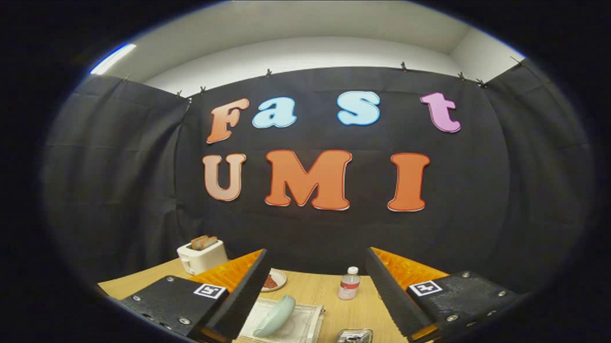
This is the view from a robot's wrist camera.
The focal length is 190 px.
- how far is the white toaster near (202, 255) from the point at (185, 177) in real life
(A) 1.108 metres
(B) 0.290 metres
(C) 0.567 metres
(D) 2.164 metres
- C
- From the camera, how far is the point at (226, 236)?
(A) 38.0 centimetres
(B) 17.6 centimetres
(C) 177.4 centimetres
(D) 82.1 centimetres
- D
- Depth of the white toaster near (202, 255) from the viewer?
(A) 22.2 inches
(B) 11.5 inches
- A
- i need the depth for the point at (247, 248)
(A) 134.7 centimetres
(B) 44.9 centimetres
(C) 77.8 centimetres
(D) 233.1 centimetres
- C
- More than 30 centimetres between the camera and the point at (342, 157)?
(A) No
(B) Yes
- B
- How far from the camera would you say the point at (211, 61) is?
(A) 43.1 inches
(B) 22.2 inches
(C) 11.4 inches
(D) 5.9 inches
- A
